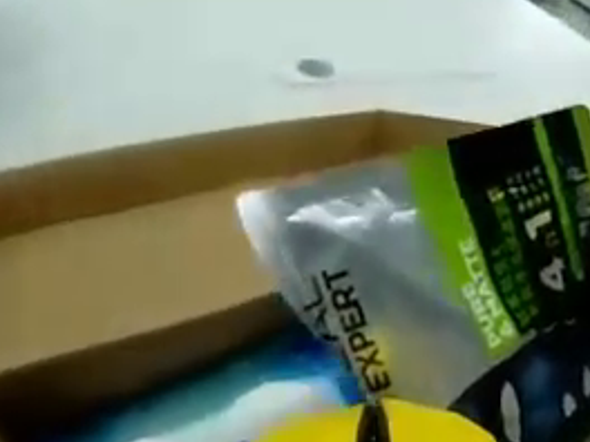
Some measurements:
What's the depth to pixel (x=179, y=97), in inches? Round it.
16
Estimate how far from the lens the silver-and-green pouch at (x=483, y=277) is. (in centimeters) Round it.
15
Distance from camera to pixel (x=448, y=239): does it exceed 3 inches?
yes
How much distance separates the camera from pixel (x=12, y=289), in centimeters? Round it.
19
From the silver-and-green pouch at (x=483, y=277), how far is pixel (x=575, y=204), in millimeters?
58
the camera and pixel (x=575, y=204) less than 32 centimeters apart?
yes
